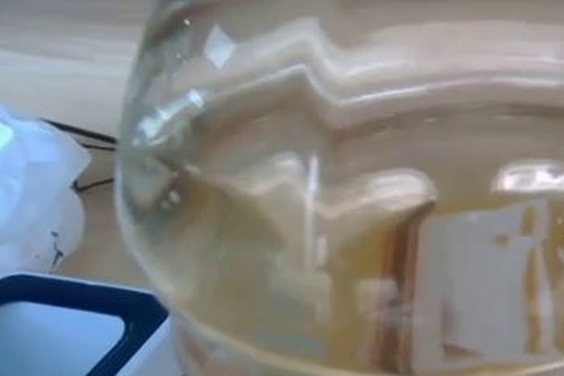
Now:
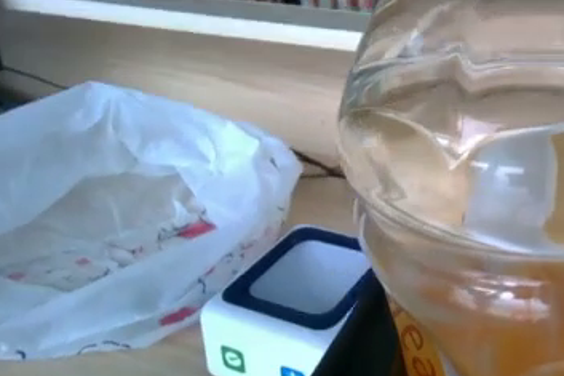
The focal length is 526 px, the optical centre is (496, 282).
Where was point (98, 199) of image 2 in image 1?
out of view
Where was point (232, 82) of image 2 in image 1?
[18, 52]
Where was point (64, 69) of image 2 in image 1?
out of view
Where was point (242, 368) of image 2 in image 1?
out of view
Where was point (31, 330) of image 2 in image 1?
out of view
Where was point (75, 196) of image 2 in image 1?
out of view
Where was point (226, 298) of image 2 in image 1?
out of view
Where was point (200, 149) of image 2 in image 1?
out of view
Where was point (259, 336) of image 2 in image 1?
out of view
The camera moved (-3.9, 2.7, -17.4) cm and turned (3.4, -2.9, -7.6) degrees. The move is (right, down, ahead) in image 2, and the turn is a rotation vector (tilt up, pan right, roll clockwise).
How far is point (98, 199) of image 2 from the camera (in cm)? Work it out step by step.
Same point in image 1: out of view, so can't triangulate
Depth by eye ≈ 54.4 cm
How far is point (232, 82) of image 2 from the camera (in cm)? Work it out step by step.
Same point in image 1: (18, 52)
Lens distortion: small
With the camera's turn undone = (18, 52) rotated by (-3.4, 2.9, 7.6) degrees = (106, 42)
Parallax in x = 106 - 232 = -126 px
Pixels from centre = 106 - 496 = -390 px
Depth = (focal length · move right - pixels from centre · move ahead) / parallax = (526 · (-3.9) - (-390) · (-17.4)) / (-126) = (-2051.4 - 6786) / (-126) = -8837.4 / (-126) = 70.1 cm
